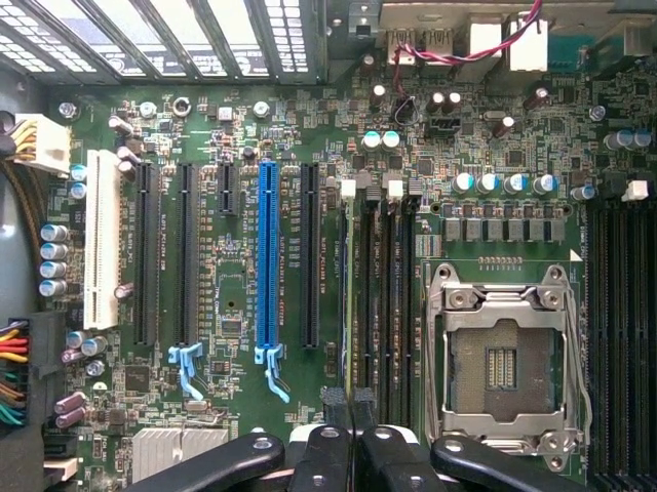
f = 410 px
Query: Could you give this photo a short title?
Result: Gripper above a computer motherboard
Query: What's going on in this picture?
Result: A black gripper reaches over a green circuit board inside an open computer case, with its fingertips at a memory stick in one of the slots.
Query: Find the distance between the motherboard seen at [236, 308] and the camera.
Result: 20.5 cm, roughly.
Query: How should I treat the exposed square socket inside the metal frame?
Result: Avoid touching its contacts, since they are delicate and easily damaged.
